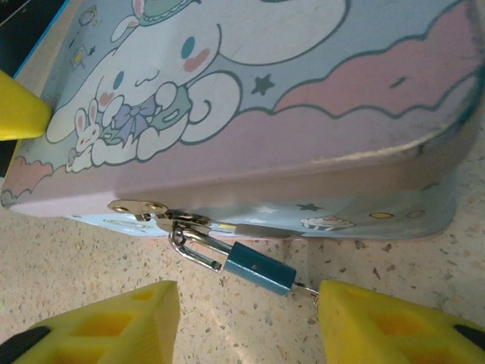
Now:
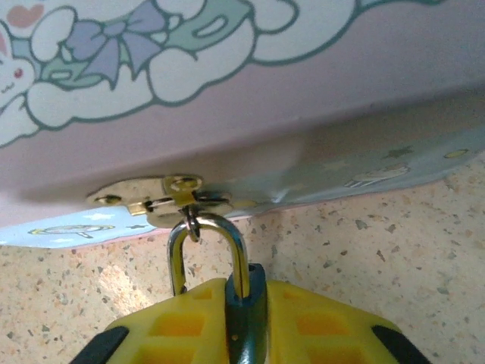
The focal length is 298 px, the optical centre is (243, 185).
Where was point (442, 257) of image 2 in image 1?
[437, 277]
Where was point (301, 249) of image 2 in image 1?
[307, 266]
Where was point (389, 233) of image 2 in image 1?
[385, 252]
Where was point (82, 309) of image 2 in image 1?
hidden
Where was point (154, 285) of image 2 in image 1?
[195, 292]
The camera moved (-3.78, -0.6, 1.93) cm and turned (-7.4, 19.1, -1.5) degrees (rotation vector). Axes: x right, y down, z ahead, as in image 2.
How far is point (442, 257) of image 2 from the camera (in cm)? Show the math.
Same point in image 1: (437, 277)
Lens distortion: small
Corrected for the turn = (437, 277) rotated by (7.4, -19.1, 1.5) degrees = (312, 230)
Disparity in x = 312 − 442 = -130 px
Pixels from centre = 312 − 243 = 69 px
Depth = (focal length × move right − pixels from centre × move ahead) ÷ disparity = (298 × (-3.78) − 69 × 1.93) ÷ (-130) = (-1126.44 − 133.17) ÷ (-130) = -1259.61 ÷ (-130) = 9.7 cm
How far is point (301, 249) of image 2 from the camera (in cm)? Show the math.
Same point in image 1: (307, 266)
Lens distortion: small
Corrected for the turn = (307, 266) rotated by (7.4, -19.1, 1.5) degrees = (204, 225)
Disparity in x = 204 − 301 = -97 px
Pixels from centre = 204 − 243 = -39 px
Depth = (focal length × move right − pixels from centre × move ahead) ÷ disparity = (298 × (-3.78) − (-39) × 1.93) ÷ (-97) = (-1126.44 − (-75.27)) ÷ (-97) = -1051.17 ÷ (-97) = 10.8 cm
